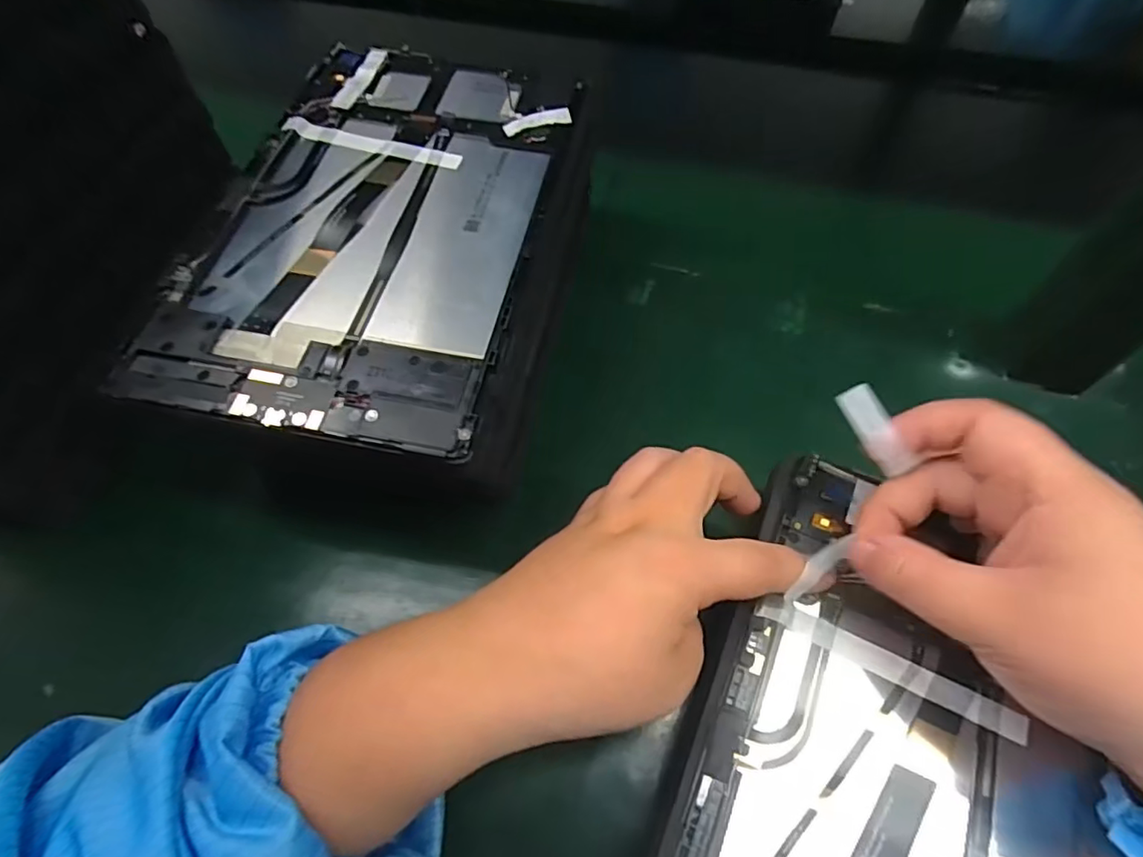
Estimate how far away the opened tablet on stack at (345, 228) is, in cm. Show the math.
Opposite edges: (168, 277), (535, 351)
True size ~ 17.4 cm
Size in pixels = sqrt((535 - 168)**2 + (351 - 277)**2) = 374 px
Focal length ~ 580 px
Depth = focal length * true size / size in pixels = 580 * 17.4 / 374 = 27.0 cm
